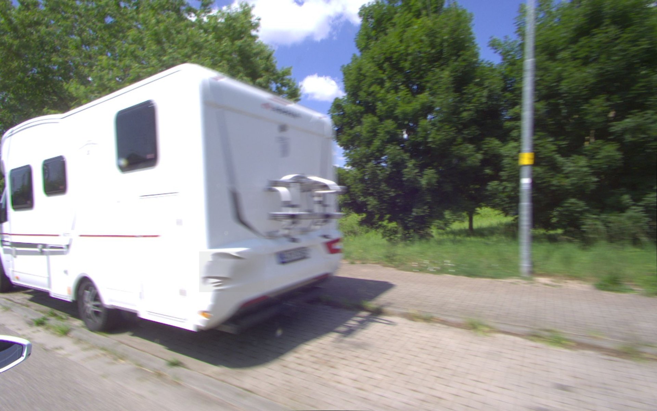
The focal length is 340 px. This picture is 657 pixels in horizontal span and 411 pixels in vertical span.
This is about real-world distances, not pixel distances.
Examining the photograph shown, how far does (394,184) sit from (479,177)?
342 centimetres

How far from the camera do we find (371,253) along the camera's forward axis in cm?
832

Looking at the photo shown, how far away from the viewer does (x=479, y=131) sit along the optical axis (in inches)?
477

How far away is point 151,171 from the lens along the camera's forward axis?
3.31 meters

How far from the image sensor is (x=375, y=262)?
765 centimetres

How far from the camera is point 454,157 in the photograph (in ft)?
35.9

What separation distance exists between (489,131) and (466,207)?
2.83 metres

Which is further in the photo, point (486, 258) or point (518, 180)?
point (518, 180)

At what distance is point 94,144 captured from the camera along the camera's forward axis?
383cm

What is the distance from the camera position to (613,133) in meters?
9.81

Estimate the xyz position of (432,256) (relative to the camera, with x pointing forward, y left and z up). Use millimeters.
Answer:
(6901, -2115, -871)

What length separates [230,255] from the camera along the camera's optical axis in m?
3.03

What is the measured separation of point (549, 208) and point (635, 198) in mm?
2103

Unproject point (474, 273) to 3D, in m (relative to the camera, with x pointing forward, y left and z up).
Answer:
(6.23, -2.70, -1.10)

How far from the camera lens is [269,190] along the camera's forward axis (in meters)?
3.64

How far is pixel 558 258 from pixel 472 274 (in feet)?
6.77

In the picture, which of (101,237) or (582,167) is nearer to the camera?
(101,237)

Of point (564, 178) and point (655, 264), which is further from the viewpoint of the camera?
point (564, 178)

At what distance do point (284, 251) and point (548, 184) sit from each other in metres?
9.56

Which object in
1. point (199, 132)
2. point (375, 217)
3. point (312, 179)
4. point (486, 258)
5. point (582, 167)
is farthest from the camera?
point (375, 217)

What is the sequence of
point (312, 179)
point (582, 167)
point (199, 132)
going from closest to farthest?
point (199, 132) < point (312, 179) < point (582, 167)

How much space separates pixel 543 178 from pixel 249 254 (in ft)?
33.6

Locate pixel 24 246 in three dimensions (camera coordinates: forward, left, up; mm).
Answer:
(5201, 4709, -520)
